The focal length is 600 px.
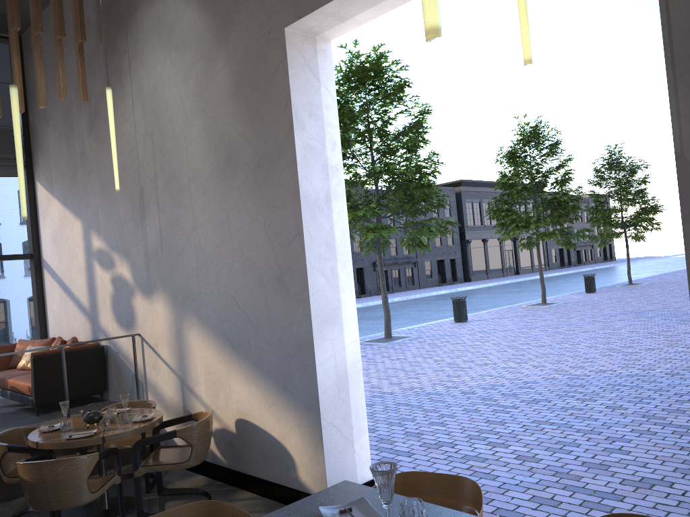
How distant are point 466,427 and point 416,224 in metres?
8.88

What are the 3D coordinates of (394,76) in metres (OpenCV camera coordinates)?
(1.24, -4.56, 14.97)

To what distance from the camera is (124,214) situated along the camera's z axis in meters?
6.88

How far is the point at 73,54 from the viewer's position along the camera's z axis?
7691 millimetres

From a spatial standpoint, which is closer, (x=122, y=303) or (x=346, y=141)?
(x=122, y=303)

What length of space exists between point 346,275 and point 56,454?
11.9 feet

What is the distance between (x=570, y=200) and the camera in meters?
20.6

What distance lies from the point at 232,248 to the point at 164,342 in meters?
1.70

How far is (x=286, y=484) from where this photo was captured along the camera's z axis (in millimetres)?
4970

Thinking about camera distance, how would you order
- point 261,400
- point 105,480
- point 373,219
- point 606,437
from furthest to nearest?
point 373,219
point 606,437
point 261,400
point 105,480

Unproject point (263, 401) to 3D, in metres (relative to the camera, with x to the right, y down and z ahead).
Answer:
(-0.70, 1.23, 5.13)

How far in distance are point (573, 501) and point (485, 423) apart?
238 centimetres

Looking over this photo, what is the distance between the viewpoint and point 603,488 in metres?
4.81

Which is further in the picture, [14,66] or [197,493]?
[14,66]

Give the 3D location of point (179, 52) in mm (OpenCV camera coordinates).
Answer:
(-1607, -2000, 5806)

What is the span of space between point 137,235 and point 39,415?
243cm

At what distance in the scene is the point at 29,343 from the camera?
8.44m

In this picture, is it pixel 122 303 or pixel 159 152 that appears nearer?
pixel 159 152

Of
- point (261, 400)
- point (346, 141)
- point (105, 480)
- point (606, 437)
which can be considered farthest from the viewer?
point (346, 141)

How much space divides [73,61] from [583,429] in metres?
7.59

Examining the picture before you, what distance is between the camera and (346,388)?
190 inches

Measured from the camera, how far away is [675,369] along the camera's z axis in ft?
29.1

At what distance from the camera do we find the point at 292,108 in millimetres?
4653
